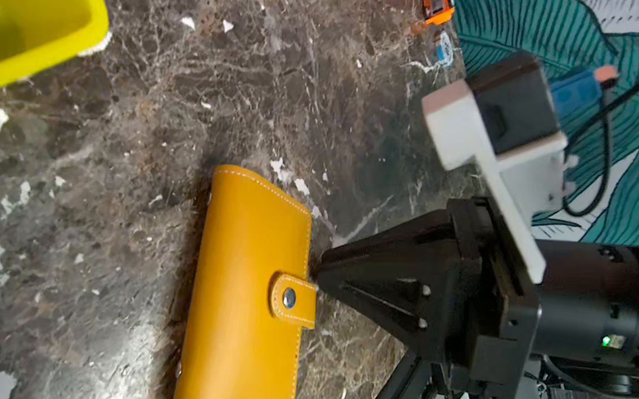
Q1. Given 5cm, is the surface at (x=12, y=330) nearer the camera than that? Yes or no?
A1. No.

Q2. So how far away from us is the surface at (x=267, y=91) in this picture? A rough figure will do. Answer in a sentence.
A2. The z-distance from the camera to the surface at (x=267, y=91) is 24cm.

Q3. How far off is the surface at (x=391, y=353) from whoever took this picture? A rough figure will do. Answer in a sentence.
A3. As far as I can tell, the surface at (x=391, y=353) is 32cm from the camera.

